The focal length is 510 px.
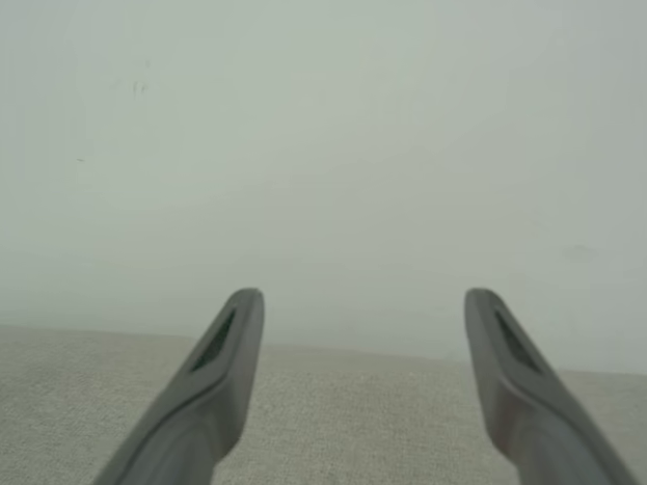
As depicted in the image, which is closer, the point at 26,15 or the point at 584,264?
the point at 584,264

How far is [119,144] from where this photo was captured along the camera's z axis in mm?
690

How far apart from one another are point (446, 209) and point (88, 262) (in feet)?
1.679

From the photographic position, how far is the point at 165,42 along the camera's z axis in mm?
637

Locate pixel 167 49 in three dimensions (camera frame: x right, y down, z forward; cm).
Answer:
(-18.6, -23.1, 63.9)

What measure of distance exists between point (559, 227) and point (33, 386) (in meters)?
0.566

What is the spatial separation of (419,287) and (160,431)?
0.589m

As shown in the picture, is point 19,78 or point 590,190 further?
point 19,78

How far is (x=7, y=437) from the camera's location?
0.379m

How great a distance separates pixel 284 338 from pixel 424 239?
0.239 metres

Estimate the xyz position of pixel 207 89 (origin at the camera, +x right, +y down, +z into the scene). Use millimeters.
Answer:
(-140, -184, 640)

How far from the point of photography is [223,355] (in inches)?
3.50

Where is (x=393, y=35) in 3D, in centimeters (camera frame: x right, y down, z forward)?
(7.7, -22.7, 57.2)

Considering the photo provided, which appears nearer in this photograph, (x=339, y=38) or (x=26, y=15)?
(x=339, y=38)

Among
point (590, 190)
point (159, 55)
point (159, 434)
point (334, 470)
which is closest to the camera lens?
point (159, 434)

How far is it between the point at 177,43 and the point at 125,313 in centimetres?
38.4

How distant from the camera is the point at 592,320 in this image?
605mm

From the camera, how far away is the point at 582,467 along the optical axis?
65 mm

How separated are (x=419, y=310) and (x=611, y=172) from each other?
0.907ft

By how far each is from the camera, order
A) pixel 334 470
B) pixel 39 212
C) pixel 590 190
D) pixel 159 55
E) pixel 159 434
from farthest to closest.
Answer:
pixel 39 212 > pixel 159 55 > pixel 590 190 > pixel 334 470 > pixel 159 434

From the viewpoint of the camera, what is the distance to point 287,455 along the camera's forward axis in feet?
1.139

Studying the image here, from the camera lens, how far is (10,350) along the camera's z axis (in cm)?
53.1

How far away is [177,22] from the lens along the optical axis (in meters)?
0.627
